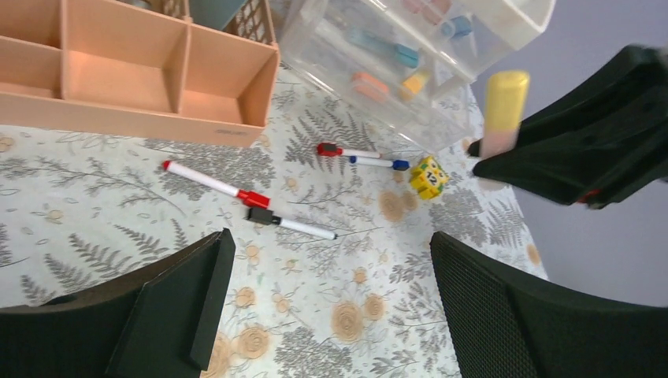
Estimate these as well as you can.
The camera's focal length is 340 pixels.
Toward which side of the frame must the yellow highlighter at pixel <509, 82> be moved to get to the black-capped white marker at pixel <261, 216>? Say left or right. Left
Down or up in the picture: which way must the black-capped white marker at pixel <261, 216> go to end up at the yellow highlighter at pixel <509, 82>? Up
Would a robot that picked up the yellow highlighter at pixel <509, 82> and carried it to the black-capped white marker at pixel <261, 216> need to move it farther from the camera or closer to the camera? Farther
